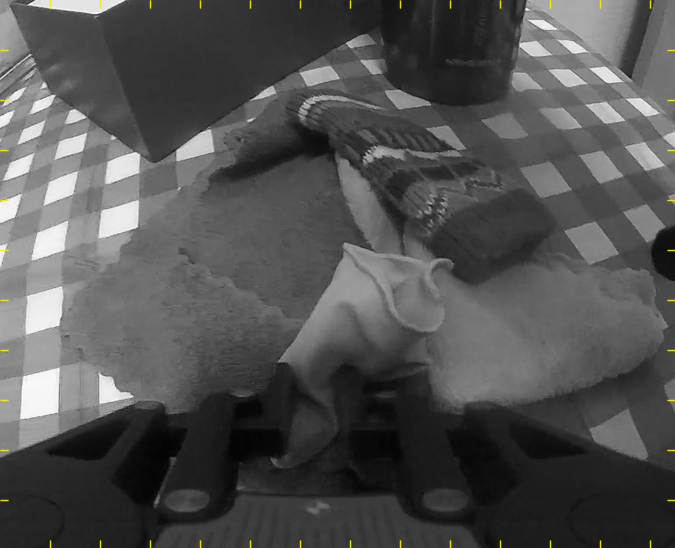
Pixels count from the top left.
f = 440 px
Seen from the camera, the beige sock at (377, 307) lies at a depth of 137 millimeters.
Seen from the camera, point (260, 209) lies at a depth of 238 millimeters.
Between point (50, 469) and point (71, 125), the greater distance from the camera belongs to point (71, 125).
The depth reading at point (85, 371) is 197 millimeters.
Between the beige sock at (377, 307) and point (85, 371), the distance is 160 millimeters.
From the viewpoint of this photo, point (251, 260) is 218 millimeters away.
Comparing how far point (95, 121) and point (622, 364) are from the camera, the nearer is point (622, 364).
